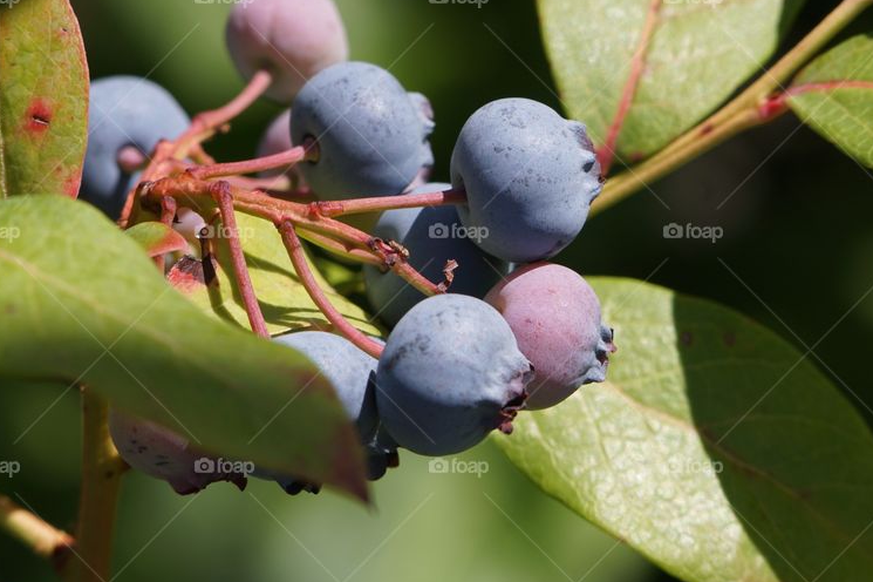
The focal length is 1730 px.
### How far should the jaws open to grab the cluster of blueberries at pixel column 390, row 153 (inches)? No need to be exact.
2 in

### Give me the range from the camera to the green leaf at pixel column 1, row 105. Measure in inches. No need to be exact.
6 in

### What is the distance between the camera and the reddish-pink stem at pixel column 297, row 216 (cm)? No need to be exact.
14 cm

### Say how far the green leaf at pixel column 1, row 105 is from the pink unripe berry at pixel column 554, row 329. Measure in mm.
51 mm

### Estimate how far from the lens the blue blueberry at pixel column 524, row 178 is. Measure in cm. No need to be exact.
14 cm

